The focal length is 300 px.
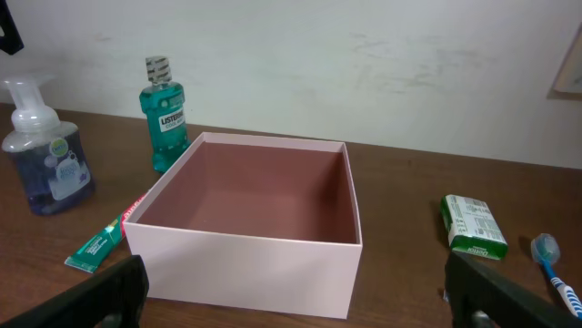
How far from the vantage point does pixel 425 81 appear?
537 mm

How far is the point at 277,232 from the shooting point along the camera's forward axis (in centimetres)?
36.6

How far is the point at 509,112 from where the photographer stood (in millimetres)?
532

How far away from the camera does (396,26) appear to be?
1.658ft

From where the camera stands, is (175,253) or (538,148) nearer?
(175,253)

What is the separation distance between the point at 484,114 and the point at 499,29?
0.475 feet

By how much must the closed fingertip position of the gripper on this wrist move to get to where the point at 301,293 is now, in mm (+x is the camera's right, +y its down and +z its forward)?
(11, 78, 159)

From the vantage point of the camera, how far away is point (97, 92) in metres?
0.690

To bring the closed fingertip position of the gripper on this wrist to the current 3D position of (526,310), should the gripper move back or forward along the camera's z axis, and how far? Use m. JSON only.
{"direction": "back", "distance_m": 0.033}

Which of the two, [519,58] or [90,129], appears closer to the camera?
[519,58]

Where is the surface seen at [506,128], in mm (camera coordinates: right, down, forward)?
(407, -63, 547)

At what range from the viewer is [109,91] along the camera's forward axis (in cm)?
68.2

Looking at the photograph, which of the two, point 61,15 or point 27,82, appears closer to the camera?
point 27,82

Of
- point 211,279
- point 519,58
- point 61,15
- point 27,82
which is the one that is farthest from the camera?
point 61,15

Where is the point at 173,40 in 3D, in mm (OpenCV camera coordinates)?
(-234, -249, 598)

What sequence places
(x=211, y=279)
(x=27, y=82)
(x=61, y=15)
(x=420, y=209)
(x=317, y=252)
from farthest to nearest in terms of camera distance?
(x=61, y=15)
(x=420, y=209)
(x=27, y=82)
(x=211, y=279)
(x=317, y=252)

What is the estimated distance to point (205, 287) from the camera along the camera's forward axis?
0.860 feet

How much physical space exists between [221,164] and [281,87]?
0.252 metres

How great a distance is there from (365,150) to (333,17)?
9.98 inches

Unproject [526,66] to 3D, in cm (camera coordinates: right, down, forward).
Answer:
(40.2, -16.3, 49.2)

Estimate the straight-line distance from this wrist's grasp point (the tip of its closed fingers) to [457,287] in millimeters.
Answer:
51

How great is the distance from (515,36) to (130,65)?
734mm

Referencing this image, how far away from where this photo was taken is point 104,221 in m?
0.373

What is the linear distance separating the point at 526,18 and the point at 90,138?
2.636ft

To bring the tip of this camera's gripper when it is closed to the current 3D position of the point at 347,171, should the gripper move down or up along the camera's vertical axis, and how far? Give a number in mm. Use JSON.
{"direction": "up", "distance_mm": 25}

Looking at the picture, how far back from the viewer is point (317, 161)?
0.402 meters

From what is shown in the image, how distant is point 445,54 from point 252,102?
0.374 metres
